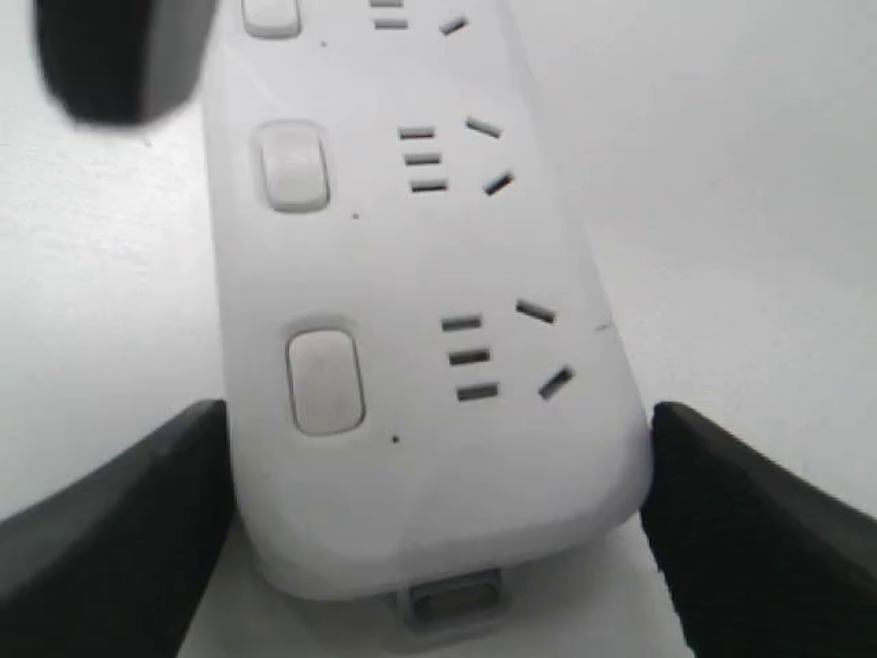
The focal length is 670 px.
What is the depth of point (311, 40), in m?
0.141
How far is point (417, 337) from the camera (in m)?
0.115
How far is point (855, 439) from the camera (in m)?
0.156
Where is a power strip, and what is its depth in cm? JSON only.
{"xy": [426, 274], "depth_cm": 12.1}
